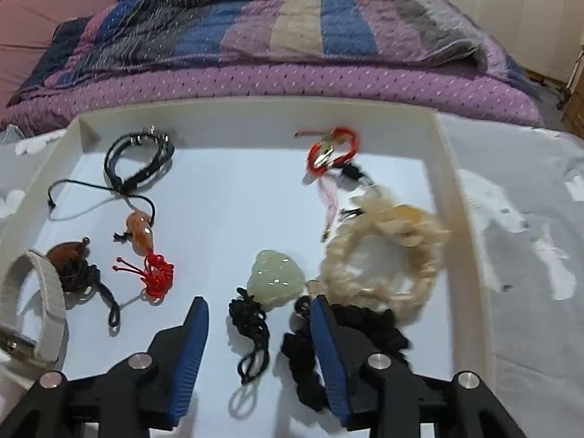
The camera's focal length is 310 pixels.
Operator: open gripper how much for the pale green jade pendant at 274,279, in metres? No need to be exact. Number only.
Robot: 0.03
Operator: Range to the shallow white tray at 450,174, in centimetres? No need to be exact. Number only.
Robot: 18
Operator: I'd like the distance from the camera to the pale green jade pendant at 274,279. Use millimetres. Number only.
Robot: 170
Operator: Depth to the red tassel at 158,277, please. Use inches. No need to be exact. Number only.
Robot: 7
